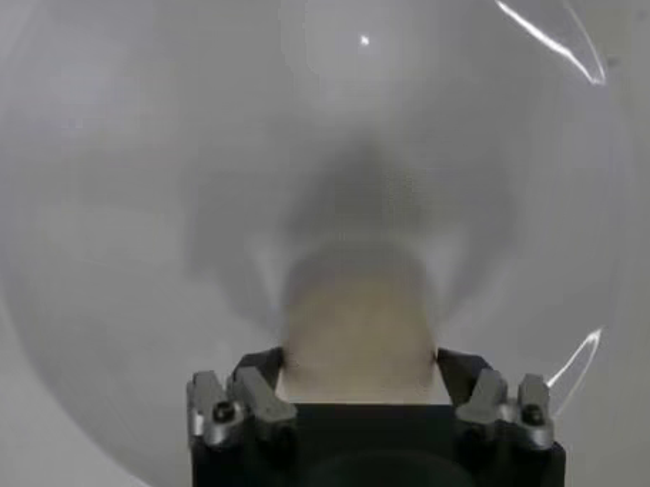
camera range to the white plate located at column 134, row 200	0.236 m.
spatial distance the white plate located at column 134, row 200 to the spot at pixel column 495, row 442	0.194 m.
lens-to-spot at pixel column 580, row 474 distance	0.259 m.
